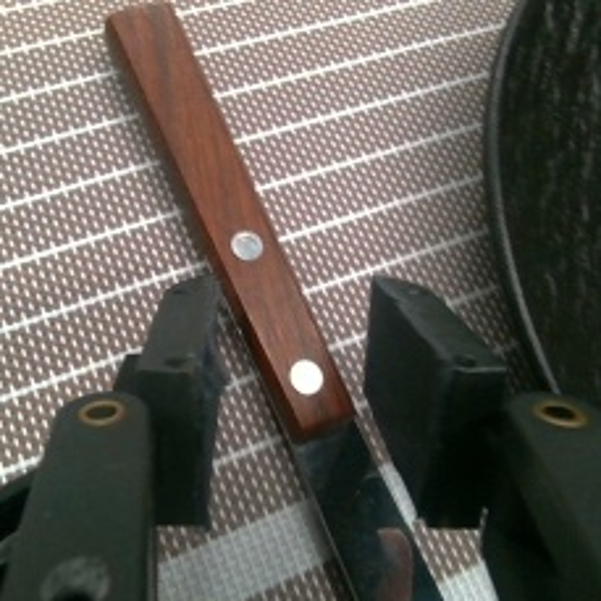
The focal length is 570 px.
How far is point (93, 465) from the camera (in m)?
0.06
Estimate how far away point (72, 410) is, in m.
0.07
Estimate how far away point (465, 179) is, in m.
0.13
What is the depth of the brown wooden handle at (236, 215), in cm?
10.9
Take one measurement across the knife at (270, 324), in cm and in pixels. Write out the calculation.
Physical span ≈ 1.3 cm
Opposite edges: (245, 336), (308, 309)
Apparent span = √((308 - 245)² + (336 - 309)²) = 69 px
